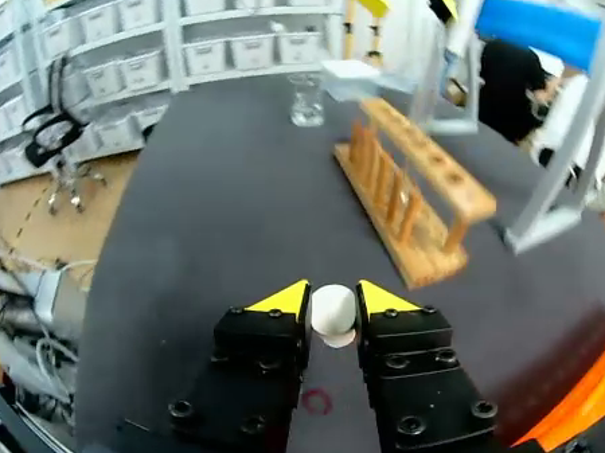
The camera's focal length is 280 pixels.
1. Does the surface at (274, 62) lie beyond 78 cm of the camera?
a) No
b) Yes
b
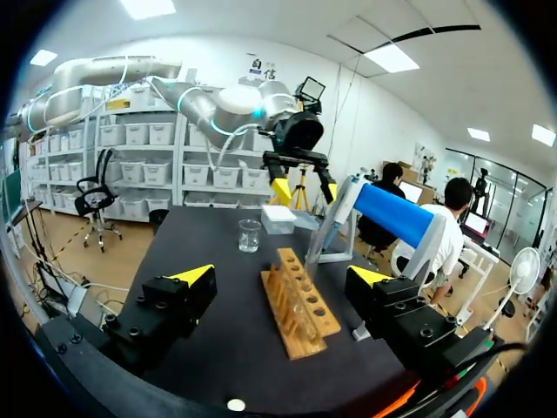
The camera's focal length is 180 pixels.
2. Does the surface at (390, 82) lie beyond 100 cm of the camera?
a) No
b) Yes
b
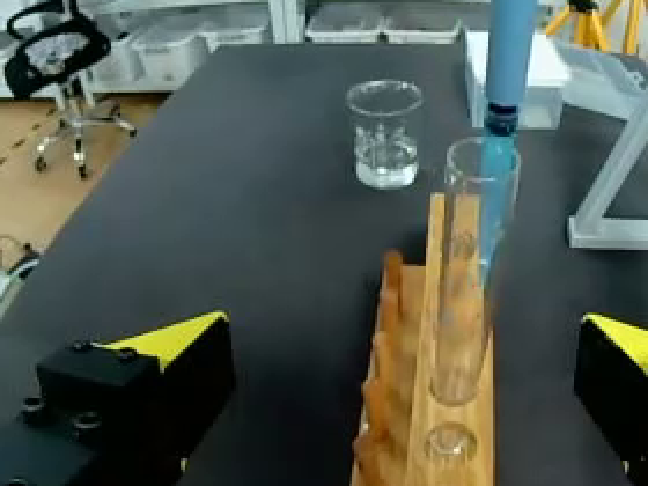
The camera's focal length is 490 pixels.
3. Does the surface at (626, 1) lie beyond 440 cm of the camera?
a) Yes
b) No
b
